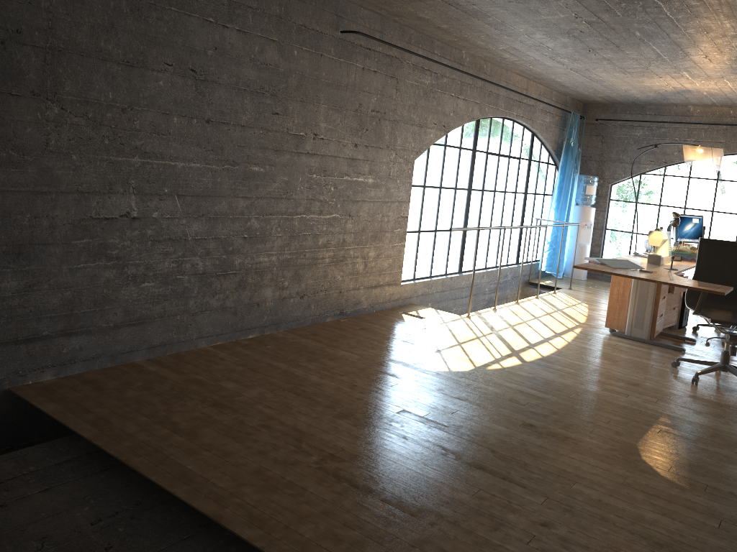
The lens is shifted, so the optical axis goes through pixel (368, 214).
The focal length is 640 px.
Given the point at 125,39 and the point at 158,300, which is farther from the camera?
the point at 158,300

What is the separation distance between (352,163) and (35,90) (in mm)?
2539

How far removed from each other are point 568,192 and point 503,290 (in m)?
1.77

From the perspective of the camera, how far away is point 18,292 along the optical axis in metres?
3.16

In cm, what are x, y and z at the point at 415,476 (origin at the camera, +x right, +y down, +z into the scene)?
(20, 112, 270)

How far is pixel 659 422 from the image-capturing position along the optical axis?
365cm

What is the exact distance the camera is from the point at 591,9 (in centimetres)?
436

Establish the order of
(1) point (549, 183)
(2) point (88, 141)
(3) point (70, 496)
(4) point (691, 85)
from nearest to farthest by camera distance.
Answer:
(3) point (70, 496) → (2) point (88, 141) → (4) point (691, 85) → (1) point (549, 183)

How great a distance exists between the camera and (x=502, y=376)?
4.19 m

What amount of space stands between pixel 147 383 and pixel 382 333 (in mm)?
2018

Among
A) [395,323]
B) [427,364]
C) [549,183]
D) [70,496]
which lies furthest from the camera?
[549,183]

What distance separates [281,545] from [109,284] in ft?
6.46

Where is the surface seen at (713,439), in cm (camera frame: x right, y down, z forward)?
(189, 123, 348)

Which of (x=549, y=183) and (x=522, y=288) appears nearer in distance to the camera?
(x=522, y=288)

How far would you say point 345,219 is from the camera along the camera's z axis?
16.9 ft

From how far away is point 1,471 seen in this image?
2546 millimetres

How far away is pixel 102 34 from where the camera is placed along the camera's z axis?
10.9 ft

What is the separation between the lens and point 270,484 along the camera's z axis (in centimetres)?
252

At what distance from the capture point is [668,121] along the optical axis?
8451 millimetres

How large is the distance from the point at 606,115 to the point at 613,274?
533cm

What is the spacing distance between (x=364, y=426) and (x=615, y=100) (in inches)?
273

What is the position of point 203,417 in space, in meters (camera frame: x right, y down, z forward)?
(-0.80, 0.98, 3.06)

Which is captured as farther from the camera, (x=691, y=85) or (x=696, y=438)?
(x=691, y=85)
